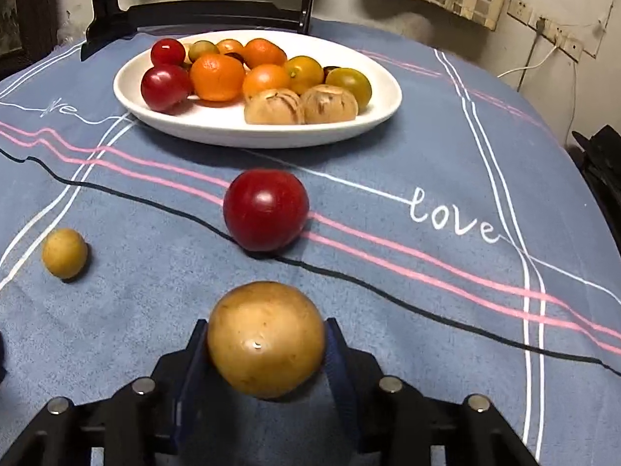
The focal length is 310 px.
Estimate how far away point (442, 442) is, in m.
0.06
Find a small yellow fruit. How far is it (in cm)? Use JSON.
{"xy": [63, 253], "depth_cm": 12.6}
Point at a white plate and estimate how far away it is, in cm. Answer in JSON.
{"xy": [272, 138], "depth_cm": 17.1}
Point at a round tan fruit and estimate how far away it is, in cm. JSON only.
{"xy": [265, 348], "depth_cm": 9.8}
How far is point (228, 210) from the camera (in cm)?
14.2
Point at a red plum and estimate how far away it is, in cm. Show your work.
Location: (265, 209)
Opposite edges: (222, 211), (309, 211)
Apparent size = 309 − 222 = 87 px
Real size ≈ 4.1 cm
Distance from the camera = focal length × real size ÷ apparent size = 310 × 4.1 ÷ 87 = 14.6 cm
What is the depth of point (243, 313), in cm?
10.5
